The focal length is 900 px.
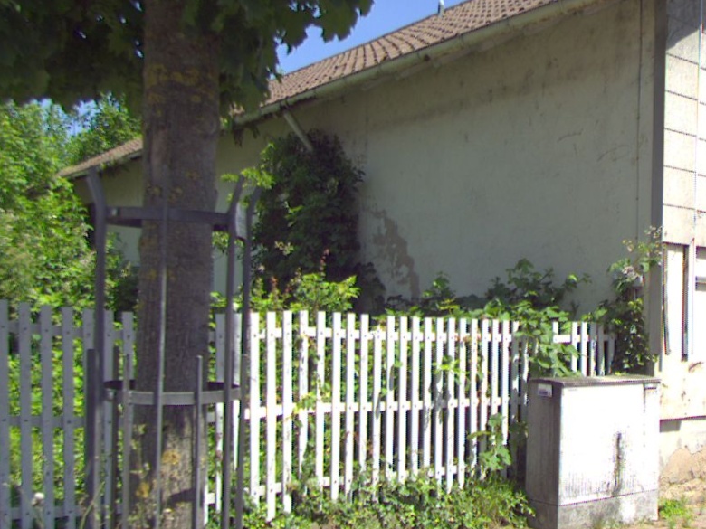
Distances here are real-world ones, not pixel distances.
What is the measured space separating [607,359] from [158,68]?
17.6 ft

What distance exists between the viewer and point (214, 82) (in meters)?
3.01

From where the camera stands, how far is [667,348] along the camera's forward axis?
691cm

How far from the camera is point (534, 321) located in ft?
25.4

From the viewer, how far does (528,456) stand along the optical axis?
633cm

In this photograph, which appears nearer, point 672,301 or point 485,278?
point 672,301

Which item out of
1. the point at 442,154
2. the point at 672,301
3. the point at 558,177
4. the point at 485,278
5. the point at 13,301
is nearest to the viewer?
the point at 672,301

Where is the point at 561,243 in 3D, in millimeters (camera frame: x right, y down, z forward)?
(1822, -174, 7762)

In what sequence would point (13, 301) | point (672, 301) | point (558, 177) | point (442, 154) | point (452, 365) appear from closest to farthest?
point (452, 365), point (672, 301), point (558, 177), point (442, 154), point (13, 301)

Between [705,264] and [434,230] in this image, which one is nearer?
[705,264]

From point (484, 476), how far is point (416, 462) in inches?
24.8

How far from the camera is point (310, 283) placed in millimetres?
8895

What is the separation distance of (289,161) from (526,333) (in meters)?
4.45

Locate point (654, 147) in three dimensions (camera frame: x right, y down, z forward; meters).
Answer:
(2.38, -0.88, 7.00)

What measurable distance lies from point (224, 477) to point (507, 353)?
7.13ft

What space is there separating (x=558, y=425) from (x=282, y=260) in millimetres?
4685

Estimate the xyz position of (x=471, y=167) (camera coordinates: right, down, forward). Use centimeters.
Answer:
(115, -89, 873)

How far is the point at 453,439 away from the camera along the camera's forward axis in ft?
19.9

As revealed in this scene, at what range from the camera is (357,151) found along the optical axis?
10291 mm

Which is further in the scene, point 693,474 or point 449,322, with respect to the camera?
point 693,474

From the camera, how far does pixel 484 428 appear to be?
627 cm

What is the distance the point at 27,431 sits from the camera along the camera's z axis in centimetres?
861

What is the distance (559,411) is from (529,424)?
39 cm
